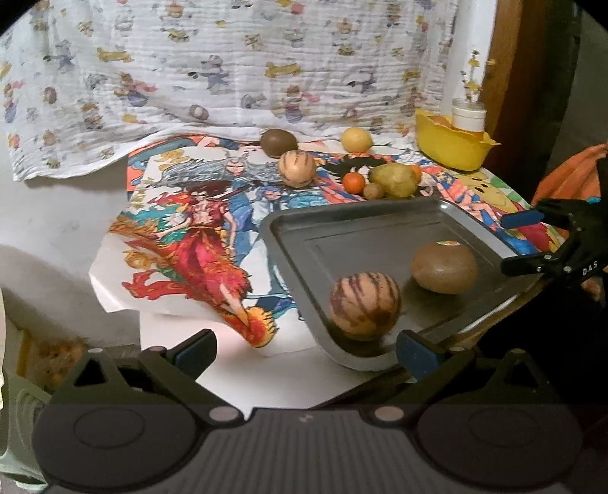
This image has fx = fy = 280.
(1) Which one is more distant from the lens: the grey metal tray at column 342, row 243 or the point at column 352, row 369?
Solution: grey metal tray at column 342, row 243
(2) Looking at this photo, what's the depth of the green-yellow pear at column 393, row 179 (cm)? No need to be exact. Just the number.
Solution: 37
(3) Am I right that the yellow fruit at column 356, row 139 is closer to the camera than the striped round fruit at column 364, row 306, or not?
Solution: no
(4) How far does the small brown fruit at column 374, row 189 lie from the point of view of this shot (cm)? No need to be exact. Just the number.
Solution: 37
